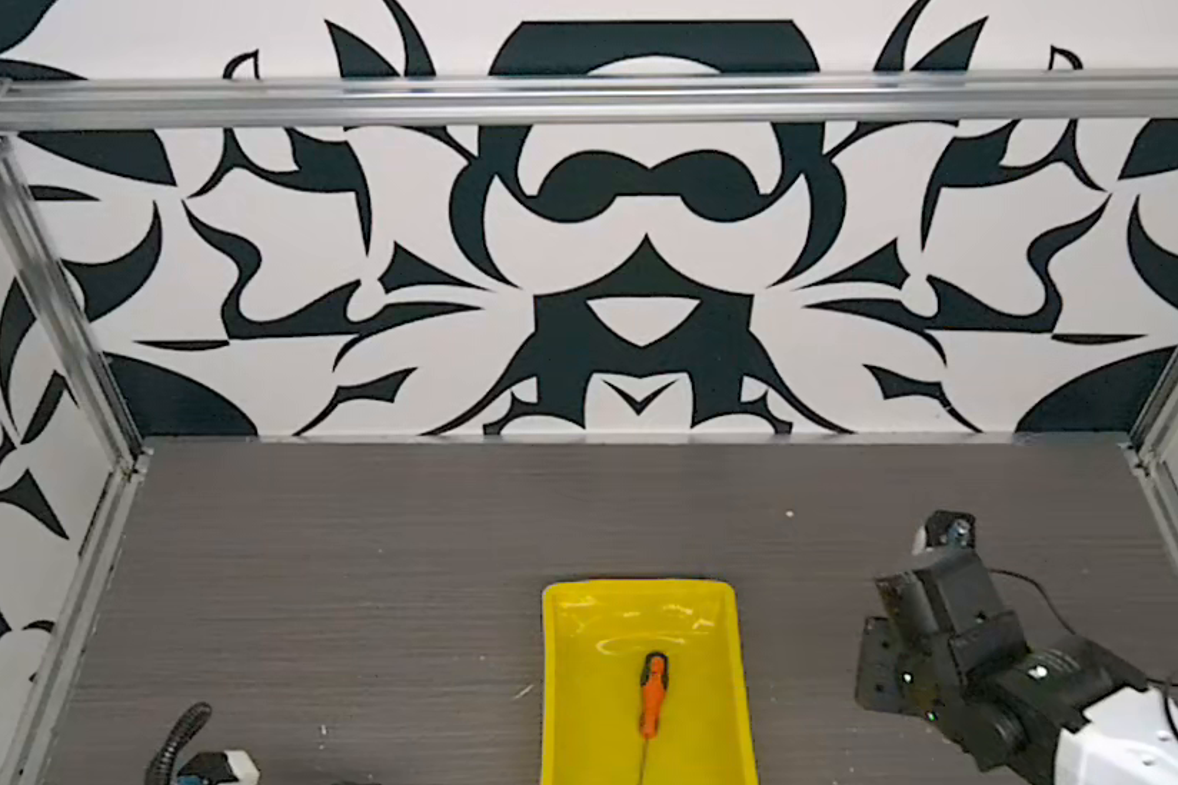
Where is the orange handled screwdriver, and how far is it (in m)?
(655, 675), 1.007 m
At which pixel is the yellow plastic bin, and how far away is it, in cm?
(648, 741), 98.3 cm
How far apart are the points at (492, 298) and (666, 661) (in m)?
0.427
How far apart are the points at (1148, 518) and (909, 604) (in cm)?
68.1
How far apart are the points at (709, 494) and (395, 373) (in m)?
0.381
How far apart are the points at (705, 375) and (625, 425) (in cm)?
11.2
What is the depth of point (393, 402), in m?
1.238
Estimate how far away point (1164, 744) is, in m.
0.546
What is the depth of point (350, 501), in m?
1.236
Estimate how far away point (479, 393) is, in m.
1.234
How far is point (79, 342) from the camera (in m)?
1.142
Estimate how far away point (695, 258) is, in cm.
110.8
